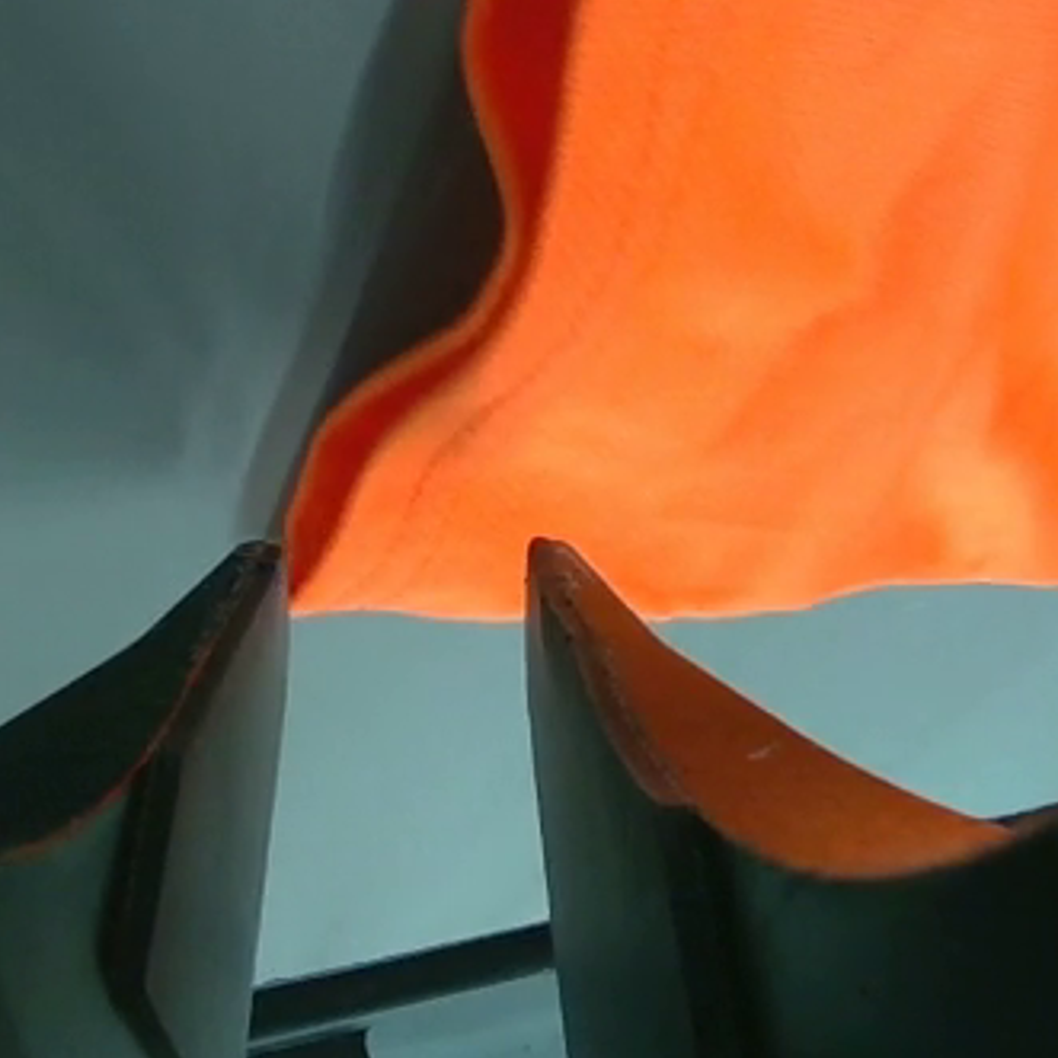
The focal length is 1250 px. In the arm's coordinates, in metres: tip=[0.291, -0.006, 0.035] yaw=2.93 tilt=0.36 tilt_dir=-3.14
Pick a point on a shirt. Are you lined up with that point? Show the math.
Shirt: at (890, 215)
Spot straight below the gripper: (372, 503)
Gap right in the picture ≈ 0.063 m
Gap up in the picture ≈ 0.030 m
Picture right, in the arm's axes = (cos(yaw), sin(yaw)) = (cos(2.93), sin(2.93)) = (-0.978, 0.210)
Picture up, in the arm's axes = (-sin(yaw), cos(yaw)) = (-0.210, -0.978)
Move = gap right × picture right + gap up × picture up = 0.063 × (-0.978, 0.210) + 0.030 × (-0.210, -0.978) = (-0.068, -0.016) m
Goal = tip + move = (0.291, -0.006) + (-0.068, -0.016) = (0.223, -0.022) m
Distance to move = √((-0.068)² + (-0.016)²) = 0.070 m
Lined up (within 0.02 m)? 0.070 ≥ 0.02, so no
